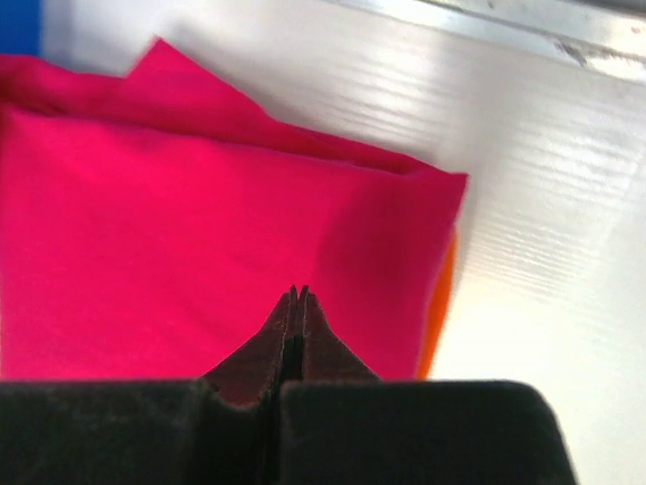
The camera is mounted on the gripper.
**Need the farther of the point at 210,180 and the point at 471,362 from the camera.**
the point at 471,362

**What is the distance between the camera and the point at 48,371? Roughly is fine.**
213 millimeters

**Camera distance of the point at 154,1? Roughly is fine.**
209 millimeters

